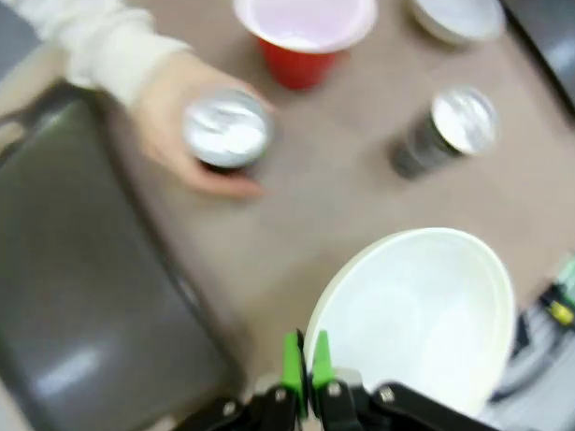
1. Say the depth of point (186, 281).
29.7 centimeters.
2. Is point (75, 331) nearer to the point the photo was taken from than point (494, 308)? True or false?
False.
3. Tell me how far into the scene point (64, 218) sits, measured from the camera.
26.9 centimeters.
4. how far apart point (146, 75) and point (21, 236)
20.3 centimeters.
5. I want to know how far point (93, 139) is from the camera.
28.5 centimeters.
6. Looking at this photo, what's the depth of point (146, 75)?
21.6 centimeters.
